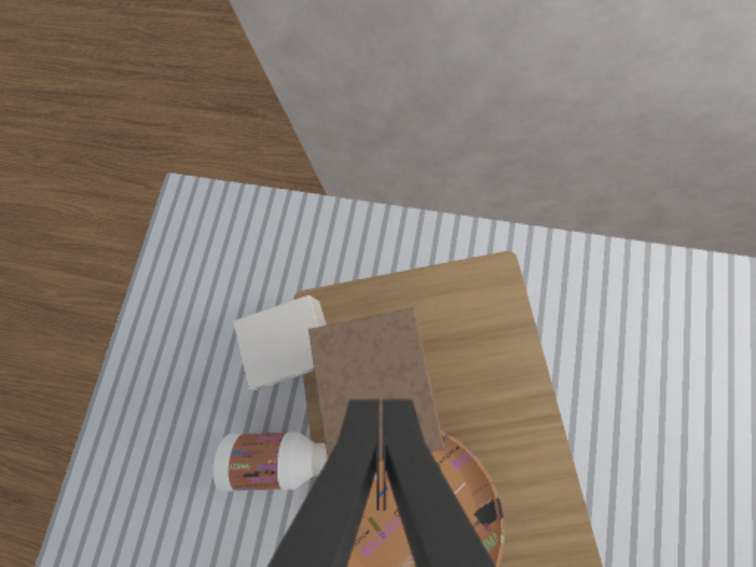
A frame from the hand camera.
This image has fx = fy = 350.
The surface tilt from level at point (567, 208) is 90 degrees.
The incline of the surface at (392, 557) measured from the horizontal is 0 degrees.
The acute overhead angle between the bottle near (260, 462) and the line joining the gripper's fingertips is 3 degrees.
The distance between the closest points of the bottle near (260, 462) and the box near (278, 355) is 45mm.
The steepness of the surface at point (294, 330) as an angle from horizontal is 0 degrees.
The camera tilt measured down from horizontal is 77 degrees.
